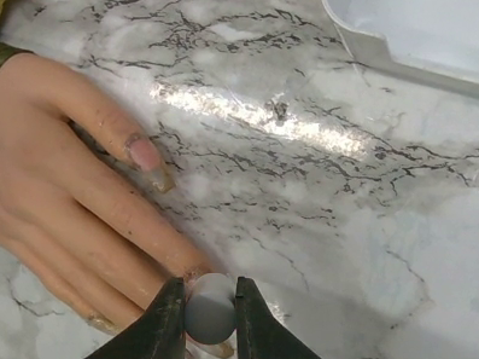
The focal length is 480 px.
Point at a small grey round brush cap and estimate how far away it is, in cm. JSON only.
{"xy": [210, 308], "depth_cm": 13.7}
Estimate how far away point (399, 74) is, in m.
0.167
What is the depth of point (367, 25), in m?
0.169
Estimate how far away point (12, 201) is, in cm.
19.5
